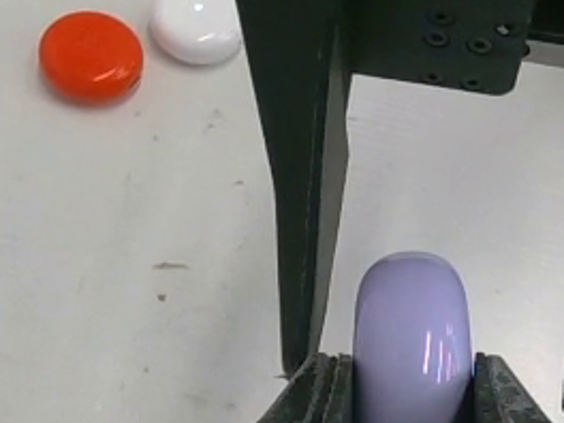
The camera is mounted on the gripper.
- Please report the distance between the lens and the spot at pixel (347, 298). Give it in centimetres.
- 41.5 centimetres.
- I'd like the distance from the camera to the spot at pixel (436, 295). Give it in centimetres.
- 13.9 centimetres.
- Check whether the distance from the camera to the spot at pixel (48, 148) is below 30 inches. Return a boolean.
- True
